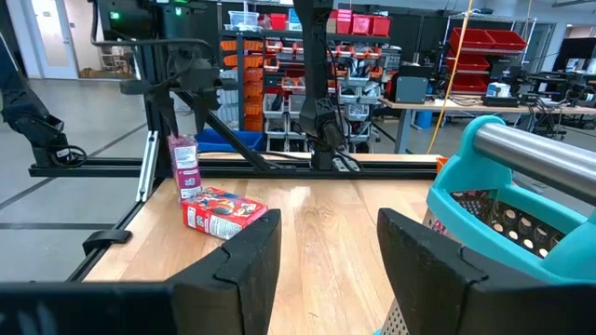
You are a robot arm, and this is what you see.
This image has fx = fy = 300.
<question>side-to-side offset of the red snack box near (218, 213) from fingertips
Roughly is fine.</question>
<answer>Approximately 0.14m left.</answer>
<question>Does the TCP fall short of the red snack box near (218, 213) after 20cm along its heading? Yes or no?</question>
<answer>Yes.</answer>
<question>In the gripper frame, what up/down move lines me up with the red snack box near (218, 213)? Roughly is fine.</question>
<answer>It's 0.17m down in the gripper's frame.</answer>
